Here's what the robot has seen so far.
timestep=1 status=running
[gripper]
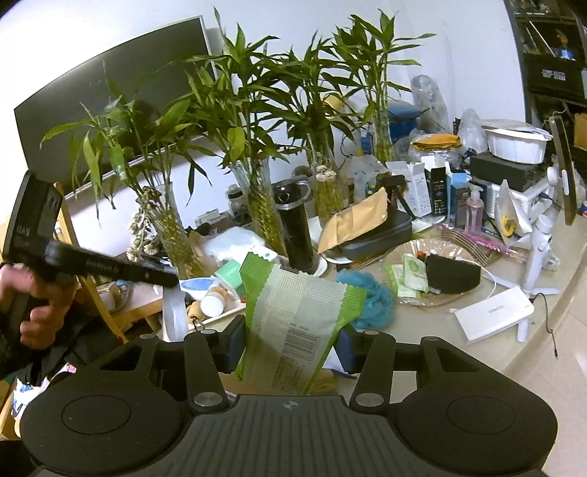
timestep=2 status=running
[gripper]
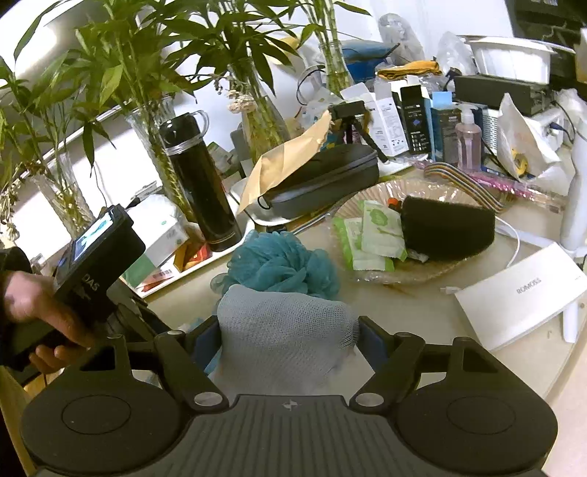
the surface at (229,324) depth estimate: 12.2 cm
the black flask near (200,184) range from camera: 41.0 cm
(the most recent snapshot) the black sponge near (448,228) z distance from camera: 27.5 cm
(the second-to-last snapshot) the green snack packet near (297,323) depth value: 11.5 cm
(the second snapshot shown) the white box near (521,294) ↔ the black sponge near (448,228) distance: 11.5 cm
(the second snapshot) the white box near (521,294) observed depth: 20.1 cm
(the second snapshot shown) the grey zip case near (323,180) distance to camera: 42.4 cm
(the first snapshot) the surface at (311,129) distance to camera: 71.2 cm
